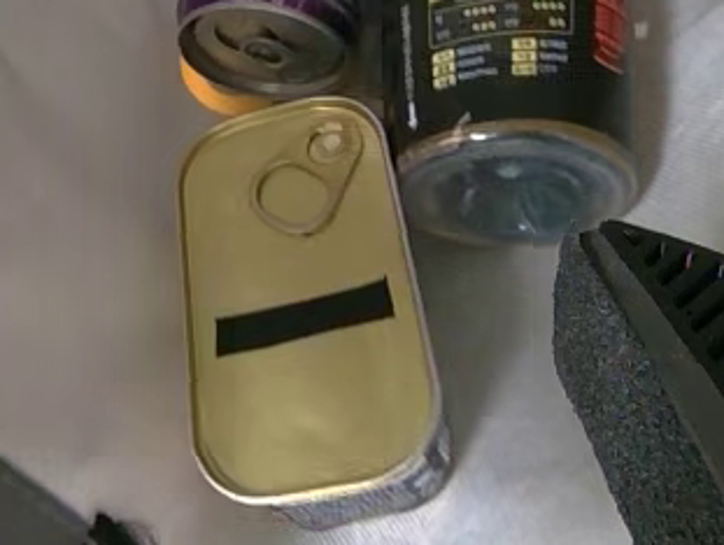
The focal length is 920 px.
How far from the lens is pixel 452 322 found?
10.50 inches

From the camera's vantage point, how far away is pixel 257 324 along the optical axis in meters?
0.228

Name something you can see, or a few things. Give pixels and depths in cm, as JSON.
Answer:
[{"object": "black bottle", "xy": [515, 68], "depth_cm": 22.7}, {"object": "SPAM tin", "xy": [306, 301], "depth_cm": 22.9}]

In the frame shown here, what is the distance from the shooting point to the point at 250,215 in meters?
0.237

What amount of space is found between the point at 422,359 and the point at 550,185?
2.29 inches

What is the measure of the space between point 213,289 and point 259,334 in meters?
0.017

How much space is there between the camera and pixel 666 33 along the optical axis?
286mm

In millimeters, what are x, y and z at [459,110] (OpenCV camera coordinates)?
(24, -40, 227)

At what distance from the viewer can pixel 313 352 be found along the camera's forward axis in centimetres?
22.4

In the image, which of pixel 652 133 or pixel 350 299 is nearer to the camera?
pixel 350 299

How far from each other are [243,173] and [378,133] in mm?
37

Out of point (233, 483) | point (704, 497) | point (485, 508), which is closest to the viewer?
point (704, 497)

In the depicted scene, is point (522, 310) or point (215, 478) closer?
point (215, 478)

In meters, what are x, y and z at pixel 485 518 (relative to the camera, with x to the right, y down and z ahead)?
(0.032, 0.064, 0.248)

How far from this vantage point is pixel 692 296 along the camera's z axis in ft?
0.326

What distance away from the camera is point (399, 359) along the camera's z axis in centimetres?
22.1

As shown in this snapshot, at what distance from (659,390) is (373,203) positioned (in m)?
0.153

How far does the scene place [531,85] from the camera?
226 millimetres
